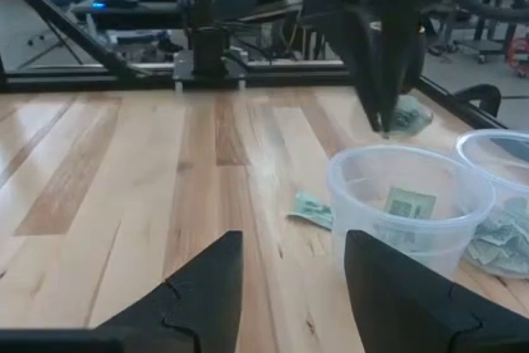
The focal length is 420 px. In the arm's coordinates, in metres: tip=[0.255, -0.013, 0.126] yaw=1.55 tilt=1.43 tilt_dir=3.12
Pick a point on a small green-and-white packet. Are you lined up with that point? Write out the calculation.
Small green-and-white packet: at (404, 118)
Where the gripper would land if lowered straight down: below the image
Gap right in the image ≈ 0.078 m
Gap up in the image ≈ 0.145 m
Image right, in the arm's axes = (cos(yaw), sin(yaw)) = (cos(1.55), sin(1.55)) = (0.021, 1.000)
Image up, in the arm's axes = (-sin(yaw), cos(yaw)) = (-1.000, 0.021)
Move = gap right × image right + gap up × image up = 0.078 × (0.021, 1.000) + 0.145 × (-1.000, 0.021) = (-0.143, 0.081) m
New position = tip + move = (0.255, -0.013) + (-0.143, 0.081) = (0.112, 0.068) m
Distance to move = √((-0.143)² + 0.081²) = 0.164 m
Lined up (within 0.02 m)? 0.164 ≥ 0.02, so no
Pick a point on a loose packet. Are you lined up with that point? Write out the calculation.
Loose packet: at (314, 210)
Where the gripper would land if lowered straight down: below the image
Gap right in the image ≈ 0.052 m
Gap up in the image ≈ 0.244 m
Image right, in the arm's axes = (cos(yaw), sin(yaw)) = (cos(1.55), sin(1.55)) = (0.021, 1.000)
Image up, in the arm's axes = (-sin(yaw), cos(yaw)) = (-1.000, 0.021)
Move = gap right × image right + gap up × image up = 0.052 × (0.021, 1.000) + 0.244 × (-1.000, 0.021) = (-0.243, 0.057) m
New position = tip + move = (0.255, -0.013) + (-0.243, 0.057) = (0.012, 0.044) m
Distance to move = √((-0.243)² + 0.057²) = 0.250 m
Lined up (within 0.02 m)? 0.250 ≥ 0.02, so no
